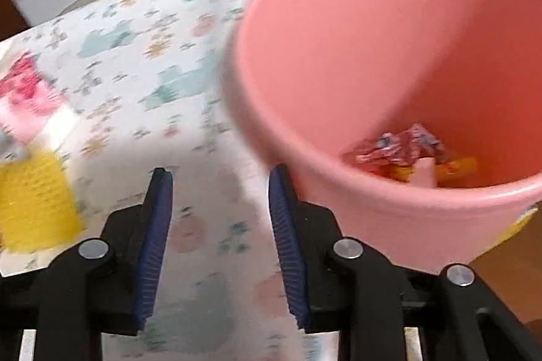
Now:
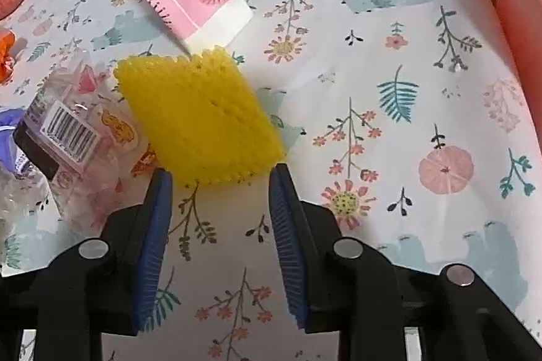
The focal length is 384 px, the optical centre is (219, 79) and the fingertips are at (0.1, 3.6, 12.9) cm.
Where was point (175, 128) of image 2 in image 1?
[17, 214]
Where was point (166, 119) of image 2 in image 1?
[11, 209]
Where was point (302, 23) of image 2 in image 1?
[109, 123]
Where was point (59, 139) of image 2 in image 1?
out of view
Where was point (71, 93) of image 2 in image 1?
out of view
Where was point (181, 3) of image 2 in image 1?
[19, 120]
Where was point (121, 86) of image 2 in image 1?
out of view
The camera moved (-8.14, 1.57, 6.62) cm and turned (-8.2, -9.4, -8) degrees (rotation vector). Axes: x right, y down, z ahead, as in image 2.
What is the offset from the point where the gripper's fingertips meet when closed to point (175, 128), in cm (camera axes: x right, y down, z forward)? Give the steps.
Match in image 1: (17, 214)
Lens distortion: too large to triangulate
Depth ≈ 16.1 cm
Right of the camera = (x − centre x) × depth / focal length = (175 − 219) × 16.1 / 384 = -1.8 cm
Down from the camera = (y − centre y) × depth / focal length = (128 − 79) × 16.1 / 384 = 2.1 cm
From the fingertips = (right, down, depth) − fingertips = (-1.8, 2.1, 16.1) − (0.1, 3.6, 12.9) = (-1.9, -1.5, 3.2) cm
Is that point where the fingertips would close? no
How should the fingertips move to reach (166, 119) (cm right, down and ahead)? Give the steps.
Match in image 1: (11, 209)
Lens distortion: too large to triangulate
Depth ≈ 16.2 cm
Right of the camera = (x − centre x) × depth / focal length = (166 − 219) × 16.2 / 384 = -2.2 cm
Down from the camera = (y − centre y) × depth / focal length = (119 − 79) × 16.2 / 384 = 1.7 cm
From the fingertips = (right, down, depth) − fingertips = (-2.2, 1.7, 16.2) − (0.1, 3.6, 12.9) = (-2.3, -1.9, 3.3) cm
Is that point where the fingertips would close? no
